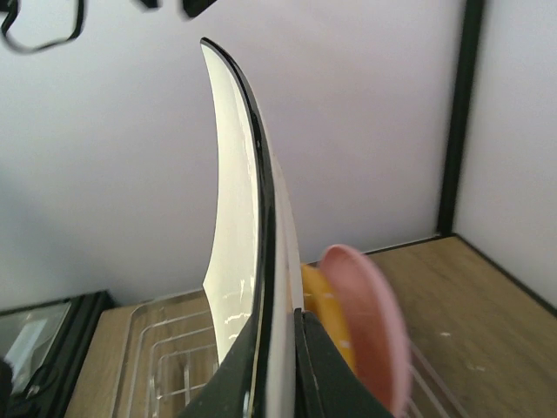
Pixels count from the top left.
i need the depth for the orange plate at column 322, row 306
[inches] 11.9 inches
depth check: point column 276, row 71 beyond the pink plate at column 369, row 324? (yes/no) Yes
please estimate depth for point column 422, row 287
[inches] 22.7 inches
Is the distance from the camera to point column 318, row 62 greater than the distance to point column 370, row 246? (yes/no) No
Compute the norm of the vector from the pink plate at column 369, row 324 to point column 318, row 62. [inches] 16.8 inches
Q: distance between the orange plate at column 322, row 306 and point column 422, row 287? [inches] 13.7 inches
